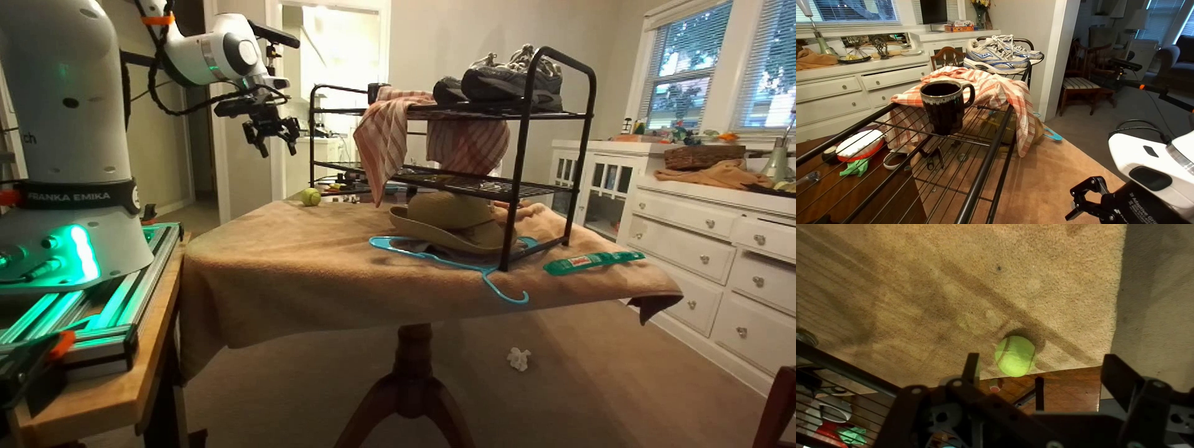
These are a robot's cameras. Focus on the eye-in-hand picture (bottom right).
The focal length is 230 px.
Query: The tan cloth at column 1045, row 270 and the dark wood counter at column 1075, row 393: how much farther off is the second one (mm)?
Result: Taking the tan cloth at column 1045, row 270 as the reference, the dark wood counter at column 1075, row 393 is farther away by 156 millimetres.
Query: Would you say the tennis ball at column 1015, row 358 lies more than 560 millimetres from where the camera is?
Result: no
Query: How long would a straight line from the dark wood counter at column 1075, row 393 to the tennis ball at column 1015, row 358 be (mm)?
Result: The straight-line distance between the dark wood counter at column 1075, row 393 and the tennis ball at column 1015, row 358 is 192 millimetres.
Query: Point column 1083, row 272 is how far from the camera (mm)?
Result: The z-distance from the camera to point column 1083, row 272 is 280 millimetres.
Query: the depth at point column 1106, row 331 (mm)?
Result: The z-distance from the camera to point column 1106, row 331 is 331 millimetres.
